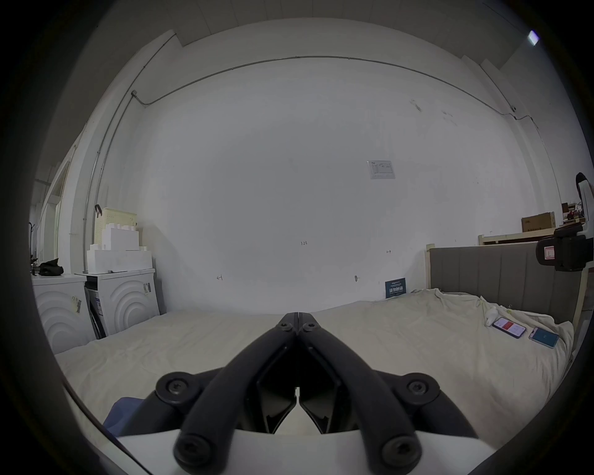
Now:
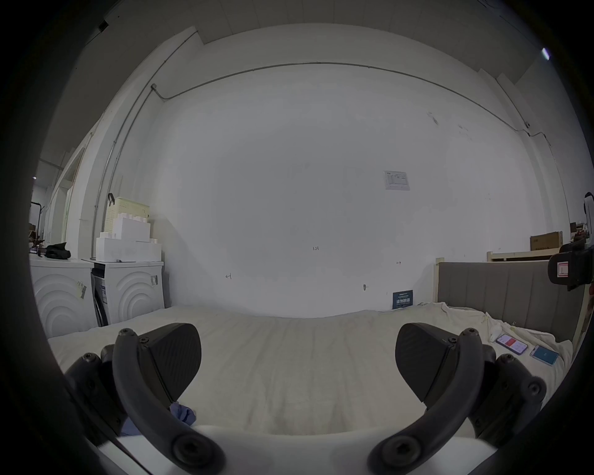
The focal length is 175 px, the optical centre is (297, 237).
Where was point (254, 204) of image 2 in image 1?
[239, 203]
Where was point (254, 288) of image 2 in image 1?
[245, 288]
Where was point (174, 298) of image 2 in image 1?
[168, 304]
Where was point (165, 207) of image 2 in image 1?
[152, 213]
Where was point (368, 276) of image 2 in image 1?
[358, 267]
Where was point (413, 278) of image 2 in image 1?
[404, 266]
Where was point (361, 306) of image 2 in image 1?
[354, 297]
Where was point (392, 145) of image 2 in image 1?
[375, 134]
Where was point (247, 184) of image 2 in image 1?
[231, 183]
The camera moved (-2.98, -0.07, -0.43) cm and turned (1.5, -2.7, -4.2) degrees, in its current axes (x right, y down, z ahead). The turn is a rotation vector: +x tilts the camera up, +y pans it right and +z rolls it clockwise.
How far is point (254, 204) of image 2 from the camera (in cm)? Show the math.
Match in image 1: (239, 203)
Lens distortion: small
With the camera's turn undone = (239, 203) rotated by (-1.5, 2.7, 4.2) degrees = (251, 204)
Disparity in x = 251 − 254 = -3 px, too small to triangulate
Estimated depth ≈ 125.9 cm
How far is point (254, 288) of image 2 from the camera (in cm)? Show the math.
Match in image 1: (245, 288)
Lens distortion: small
With the camera's turn undone = (245, 288) rotated by (-1.5, 2.7, 4.2) degrees = (250, 289)
Disparity in x = 250 − 254 = -4 px, too small to triangulate
Estimated depth ≈ 119.5 cm
